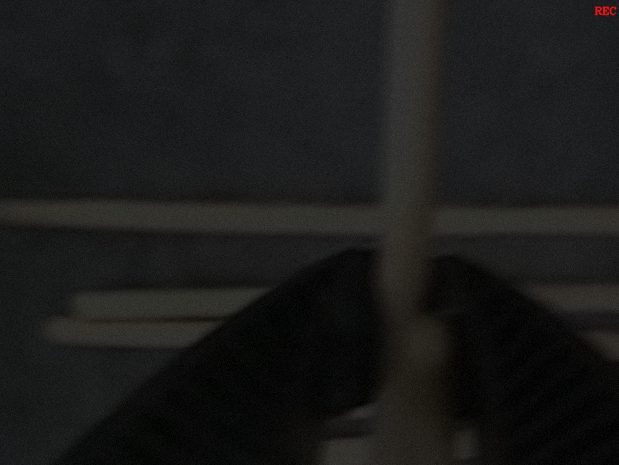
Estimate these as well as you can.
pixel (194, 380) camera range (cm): 11.0
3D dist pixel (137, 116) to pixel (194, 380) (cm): 12.6
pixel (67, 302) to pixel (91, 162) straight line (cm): 3.1
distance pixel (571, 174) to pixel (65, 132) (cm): 10.8
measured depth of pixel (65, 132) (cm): 23.0
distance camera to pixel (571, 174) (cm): 21.9
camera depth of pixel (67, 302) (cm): 23.9
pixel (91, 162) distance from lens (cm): 23.1
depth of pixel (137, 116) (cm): 22.7
